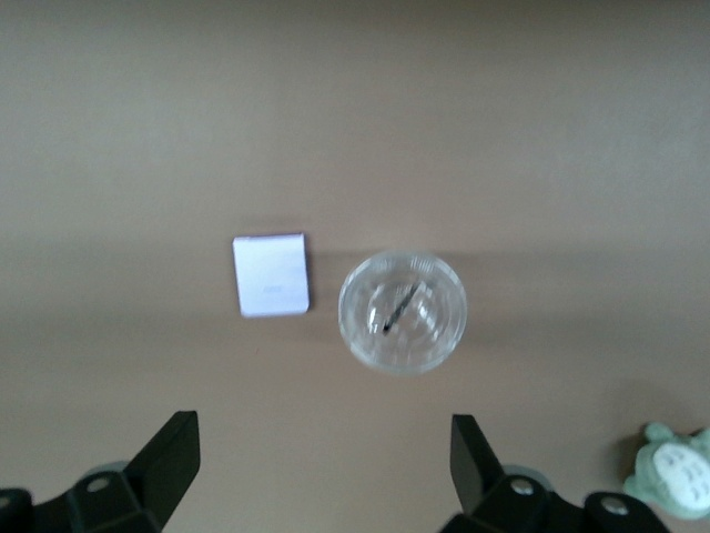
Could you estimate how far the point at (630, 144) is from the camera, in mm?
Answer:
438mm.
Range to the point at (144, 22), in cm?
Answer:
43.2cm.
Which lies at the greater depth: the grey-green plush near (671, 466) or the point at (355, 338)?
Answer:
The grey-green plush near (671, 466).
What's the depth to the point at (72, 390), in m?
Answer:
0.511m.
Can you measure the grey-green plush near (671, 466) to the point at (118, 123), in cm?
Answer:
68.8cm.
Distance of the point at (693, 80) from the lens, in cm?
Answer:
42.5cm.
